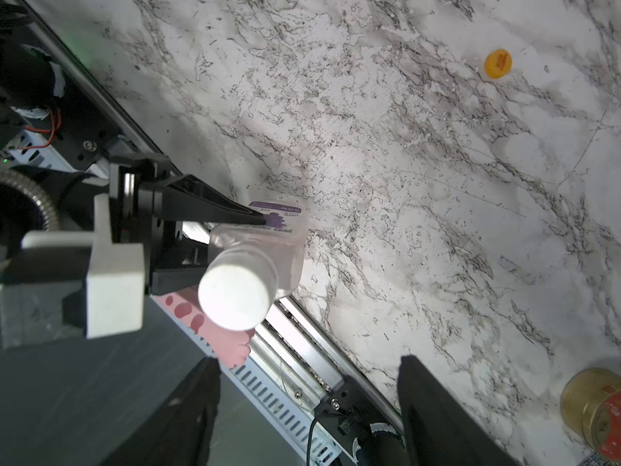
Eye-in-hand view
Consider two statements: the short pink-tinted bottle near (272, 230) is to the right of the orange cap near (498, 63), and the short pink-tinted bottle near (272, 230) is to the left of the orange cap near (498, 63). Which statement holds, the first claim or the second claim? The second claim.
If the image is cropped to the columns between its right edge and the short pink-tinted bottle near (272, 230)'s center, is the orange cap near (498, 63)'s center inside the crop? Yes.
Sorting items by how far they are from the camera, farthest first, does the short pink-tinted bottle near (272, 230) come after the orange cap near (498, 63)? Yes.
